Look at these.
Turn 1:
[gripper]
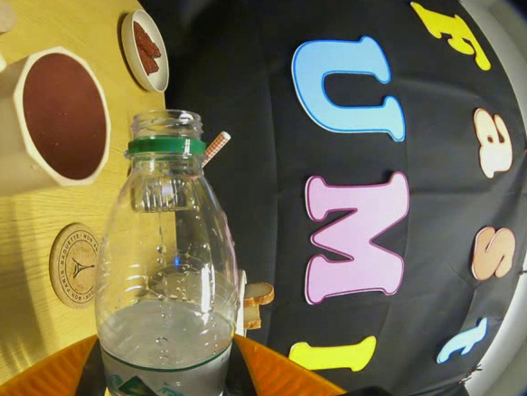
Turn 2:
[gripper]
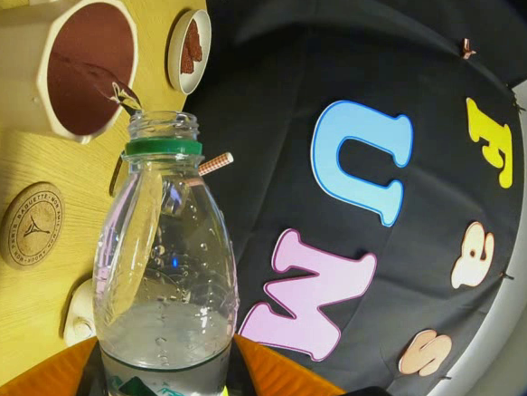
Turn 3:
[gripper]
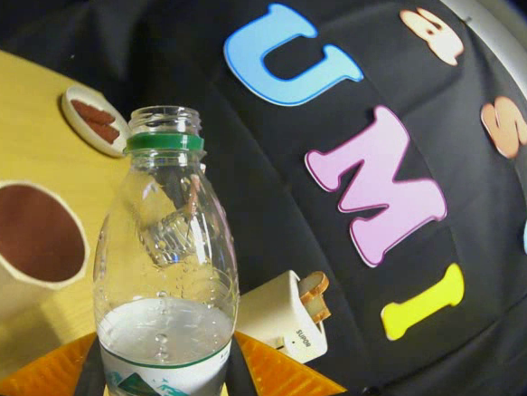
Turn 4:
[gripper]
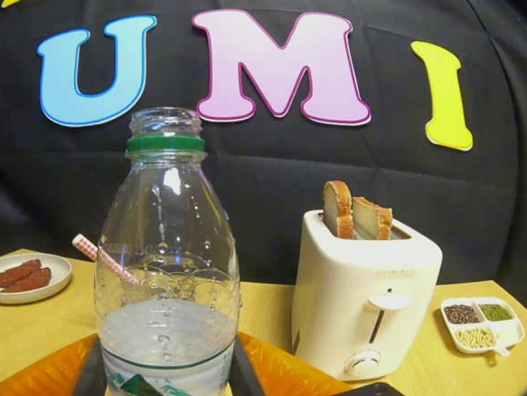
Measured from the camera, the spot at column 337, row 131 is 54.3cm away.
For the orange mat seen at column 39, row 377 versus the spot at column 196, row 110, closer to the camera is the orange mat seen at column 39, row 377.
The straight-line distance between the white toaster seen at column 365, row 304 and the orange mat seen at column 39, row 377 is 21.7cm.
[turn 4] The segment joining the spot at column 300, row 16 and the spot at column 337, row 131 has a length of 29.7cm.
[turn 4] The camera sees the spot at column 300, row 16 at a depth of 51.6cm.
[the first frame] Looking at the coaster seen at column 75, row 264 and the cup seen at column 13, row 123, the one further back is the coaster.
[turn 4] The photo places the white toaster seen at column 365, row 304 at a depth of 21.0cm.
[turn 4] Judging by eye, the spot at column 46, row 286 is 38.1cm from the camera.
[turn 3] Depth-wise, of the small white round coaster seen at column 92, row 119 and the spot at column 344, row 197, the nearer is the small white round coaster seen at column 92, row 119.
